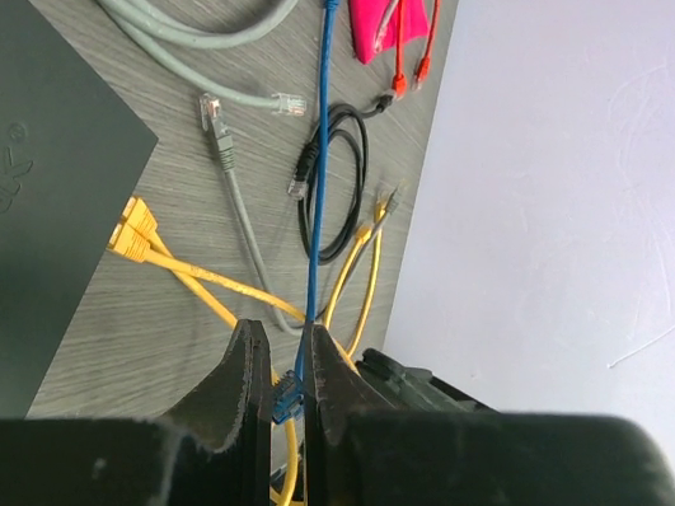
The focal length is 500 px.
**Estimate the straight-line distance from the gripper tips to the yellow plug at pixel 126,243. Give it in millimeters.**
104 millimetres.

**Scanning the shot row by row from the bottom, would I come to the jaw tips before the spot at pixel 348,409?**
No.

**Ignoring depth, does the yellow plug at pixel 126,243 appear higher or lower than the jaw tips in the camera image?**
Higher.

